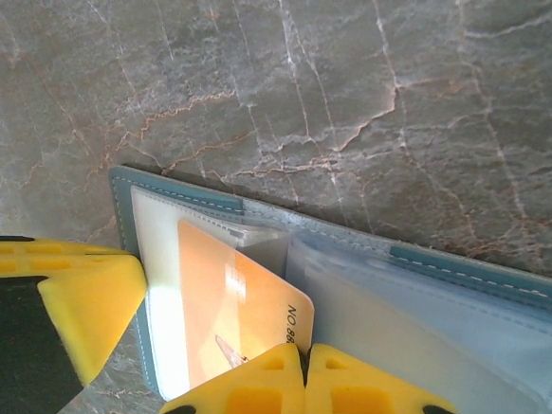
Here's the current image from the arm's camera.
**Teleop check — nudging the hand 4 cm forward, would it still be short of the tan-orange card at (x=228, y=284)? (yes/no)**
no

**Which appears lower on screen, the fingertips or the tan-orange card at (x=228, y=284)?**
In the photo, the fingertips appear lower than the tan-orange card at (x=228, y=284).

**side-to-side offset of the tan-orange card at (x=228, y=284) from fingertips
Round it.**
It's 2 cm to the left.

